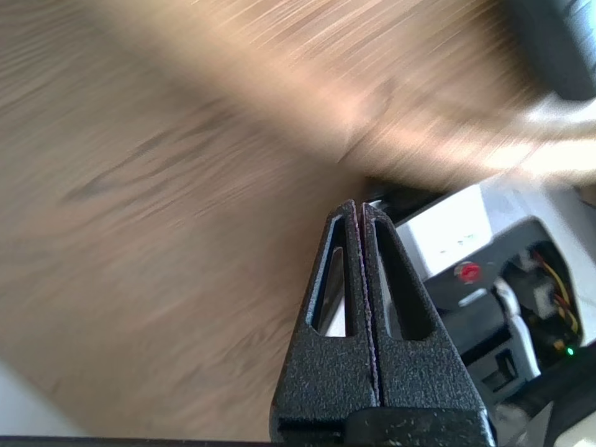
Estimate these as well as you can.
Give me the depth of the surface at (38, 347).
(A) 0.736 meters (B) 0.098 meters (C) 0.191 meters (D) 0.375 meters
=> (A) 0.736 meters
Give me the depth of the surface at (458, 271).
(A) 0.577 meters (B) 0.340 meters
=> (A) 0.577 meters
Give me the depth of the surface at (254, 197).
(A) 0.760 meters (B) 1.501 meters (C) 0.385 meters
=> (A) 0.760 meters
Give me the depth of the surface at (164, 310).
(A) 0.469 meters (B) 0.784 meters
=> (B) 0.784 meters
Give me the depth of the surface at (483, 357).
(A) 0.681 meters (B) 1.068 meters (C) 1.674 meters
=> (A) 0.681 meters
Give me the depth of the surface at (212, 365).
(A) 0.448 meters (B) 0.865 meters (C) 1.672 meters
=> (B) 0.865 meters
